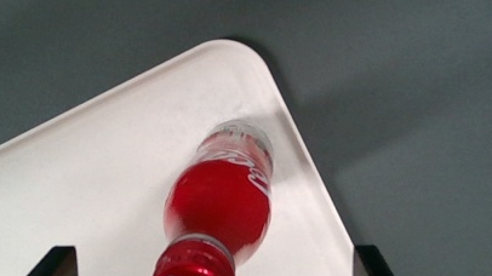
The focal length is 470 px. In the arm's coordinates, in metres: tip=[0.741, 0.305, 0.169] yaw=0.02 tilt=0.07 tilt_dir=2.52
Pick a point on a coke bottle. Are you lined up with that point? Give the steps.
Coke bottle: pixel (219, 222)
Spot straight below the gripper: (212, 248)
Error right in the picture ~ -0.001 m
Error up in the picture ~ -0.004 m
Picture right, in the arm's axes = (cos(yaw), sin(yaw)) = (cos(0.02), sin(0.02)) = (1.000, 0.020)
Picture up, in the arm's axes = (-sin(yaw), cos(yaw)) = (-0.020, 1.000)
Move = error right * picture right + error up * picture up = -0.001 * (1.000, 0.020) + (-0.004) * (-0.020, 1.000) = (-0.001, -0.004) m
Goal = tip + move = (0.741, 0.305) + (-0.001, -0.004) = (0.740, 0.301) m
Distance to move = sqrt((-0.001)**2 + (-0.004)**2) = 0.004 m
Lined up (within 0.02 m)? 0.004 < 0.02, so yes
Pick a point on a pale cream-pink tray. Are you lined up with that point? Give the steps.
Pale cream-pink tray: pixel (28, 216)
Spot straight below the gripper: (212, 248)
Error right in the picture ~ -0.157 m
Error up in the picture ~ -0.049 m, ignoring height (the point only appears above the landing spot because of the viewpoint)
Picture right, in the arm's axes = (cos(yaw), sin(yaw)) = (cos(0.02), sin(0.02)) = (1.000, 0.020)
Picture up, in the arm's axes = (-sin(yaw), cos(yaw)) = (-0.020, 1.000)
Move = error right * picture right + error up * picture up = -0.157 * (1.000, 0.020) + (-0.049) * (-0.020, 1.000) = (-0.156, -0.052) m
Goal = tip + move = (0.741, 0.305) + (-0.156, -0.052) = (0.585, 0.253) m
Distance to move = sqrt((-0.156)**2 + (-0.052)**2) = 0.164 m
Lined up (within 0.02 m)? 0.164 >= 0.02, so no
